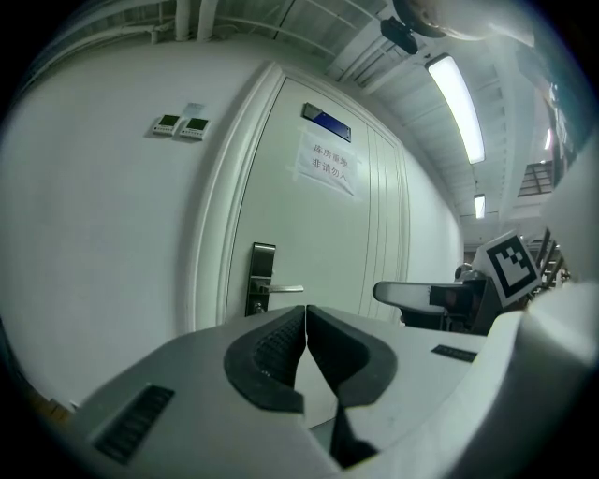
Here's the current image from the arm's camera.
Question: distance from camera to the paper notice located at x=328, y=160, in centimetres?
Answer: 57 centimetres

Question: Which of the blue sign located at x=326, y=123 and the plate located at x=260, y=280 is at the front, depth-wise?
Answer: the plate

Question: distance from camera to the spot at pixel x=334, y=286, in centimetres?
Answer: 54 centimetres

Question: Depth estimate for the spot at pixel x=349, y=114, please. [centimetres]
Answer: 67 centimetres

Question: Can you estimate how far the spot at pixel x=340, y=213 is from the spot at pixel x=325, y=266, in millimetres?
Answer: 226 millimetres

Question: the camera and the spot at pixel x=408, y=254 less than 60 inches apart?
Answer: yes

